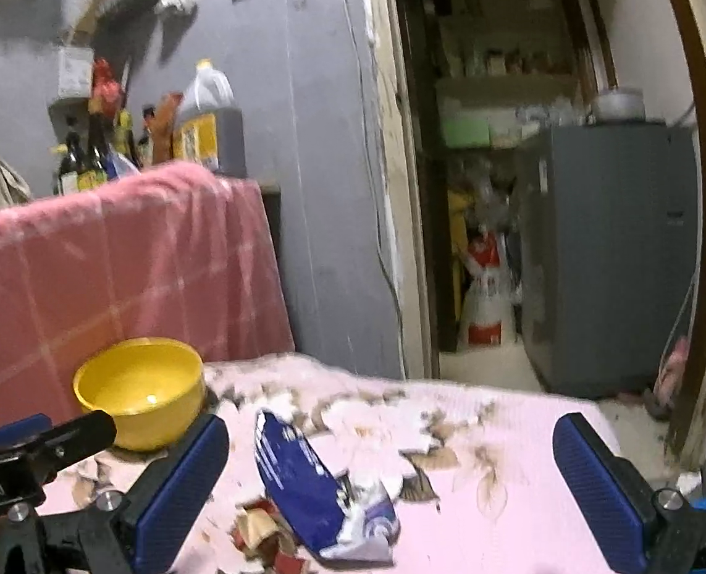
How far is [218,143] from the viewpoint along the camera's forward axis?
1.856 feet

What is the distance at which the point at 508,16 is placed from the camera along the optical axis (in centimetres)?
148.7

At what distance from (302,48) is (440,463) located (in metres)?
0.727

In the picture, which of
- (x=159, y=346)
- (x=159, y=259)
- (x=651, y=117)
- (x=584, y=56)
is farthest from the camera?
(x=584, y=56)

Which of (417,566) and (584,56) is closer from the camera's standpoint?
(417,566)

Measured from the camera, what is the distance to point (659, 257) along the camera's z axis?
32.37 inches

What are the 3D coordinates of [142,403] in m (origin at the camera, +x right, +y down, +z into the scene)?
(-0.238, 0.125, 0.363)

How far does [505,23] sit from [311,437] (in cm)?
209.9

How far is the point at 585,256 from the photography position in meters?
0.892

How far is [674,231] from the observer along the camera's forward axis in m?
0.791

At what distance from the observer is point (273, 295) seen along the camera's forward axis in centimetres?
65.3

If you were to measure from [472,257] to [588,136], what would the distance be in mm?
777

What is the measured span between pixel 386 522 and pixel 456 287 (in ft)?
4.767

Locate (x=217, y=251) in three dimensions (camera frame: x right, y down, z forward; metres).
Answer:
(-0.193, -0.052, 0.516)

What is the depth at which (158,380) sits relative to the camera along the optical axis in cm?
38.0

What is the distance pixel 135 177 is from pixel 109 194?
75mm

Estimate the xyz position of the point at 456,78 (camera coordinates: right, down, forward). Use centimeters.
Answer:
(49.8, -106.9, 167.3)

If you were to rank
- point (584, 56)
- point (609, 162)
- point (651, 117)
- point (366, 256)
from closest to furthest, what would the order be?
point (366, 256) → point (609, 162) → point (651, 117) → point (584, 56)

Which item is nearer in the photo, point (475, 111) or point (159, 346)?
point (159, 346)

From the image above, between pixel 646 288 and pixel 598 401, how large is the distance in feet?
1.315

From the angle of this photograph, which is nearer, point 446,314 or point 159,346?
point 159,346

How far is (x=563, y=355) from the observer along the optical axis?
987 mm

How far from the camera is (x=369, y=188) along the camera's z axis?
0.671 metres
